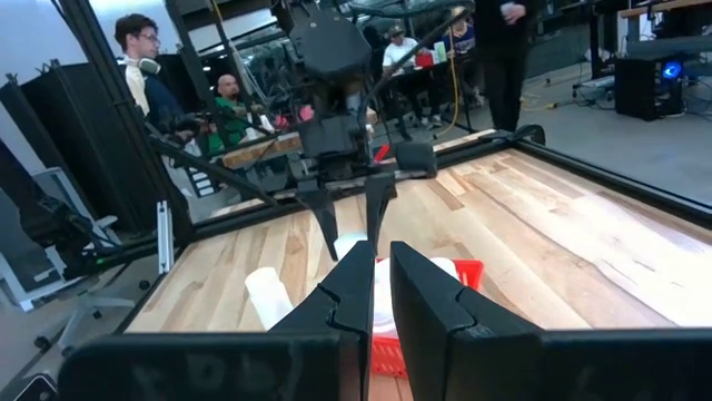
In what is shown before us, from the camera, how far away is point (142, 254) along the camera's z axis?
0.79m

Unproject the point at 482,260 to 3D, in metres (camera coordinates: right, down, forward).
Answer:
(0.157, 0.076, 0.444)

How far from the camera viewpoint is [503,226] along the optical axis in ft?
1.63

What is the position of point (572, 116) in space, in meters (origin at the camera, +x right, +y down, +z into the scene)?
(2.308, -0.866, 3.810)

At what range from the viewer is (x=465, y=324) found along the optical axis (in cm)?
6.1

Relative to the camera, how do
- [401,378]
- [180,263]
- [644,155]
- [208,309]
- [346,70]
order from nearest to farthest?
[401,378]
[346,70]
[208,309]
[180,263]
[644,155]

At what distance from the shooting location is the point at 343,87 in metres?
0.35

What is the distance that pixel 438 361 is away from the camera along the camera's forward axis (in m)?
0.07

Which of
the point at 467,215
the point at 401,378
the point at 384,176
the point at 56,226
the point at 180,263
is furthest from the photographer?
the point at 56,226

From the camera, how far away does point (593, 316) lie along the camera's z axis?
320 mm

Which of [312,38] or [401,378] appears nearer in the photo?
[401,378]

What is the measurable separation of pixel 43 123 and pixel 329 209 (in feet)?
12.51

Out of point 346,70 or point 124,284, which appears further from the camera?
point 124,284

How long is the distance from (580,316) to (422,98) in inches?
183.16

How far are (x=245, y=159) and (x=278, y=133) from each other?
10.47 inches

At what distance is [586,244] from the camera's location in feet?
1.35

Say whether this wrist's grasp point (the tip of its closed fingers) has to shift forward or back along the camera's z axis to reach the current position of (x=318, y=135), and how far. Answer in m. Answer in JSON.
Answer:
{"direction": "forward", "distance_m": 0.227}

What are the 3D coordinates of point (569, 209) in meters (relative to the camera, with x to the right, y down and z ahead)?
(0.292, 0.016, 0.490)

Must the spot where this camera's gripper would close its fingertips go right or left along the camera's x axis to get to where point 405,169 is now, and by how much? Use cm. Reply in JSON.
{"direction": "right", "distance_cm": 4.2}

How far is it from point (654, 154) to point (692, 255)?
111.44 inches

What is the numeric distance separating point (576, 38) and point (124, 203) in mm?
5956

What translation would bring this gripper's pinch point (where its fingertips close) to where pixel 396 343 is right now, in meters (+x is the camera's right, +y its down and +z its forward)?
(0.024, 0.099, 0.185)

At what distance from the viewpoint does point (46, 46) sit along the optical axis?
3409mm

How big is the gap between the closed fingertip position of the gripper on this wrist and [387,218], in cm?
52.1

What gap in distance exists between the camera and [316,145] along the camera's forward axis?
338 mm

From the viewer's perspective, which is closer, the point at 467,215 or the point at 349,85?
the point at 349,85

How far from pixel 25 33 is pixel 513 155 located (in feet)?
14.84
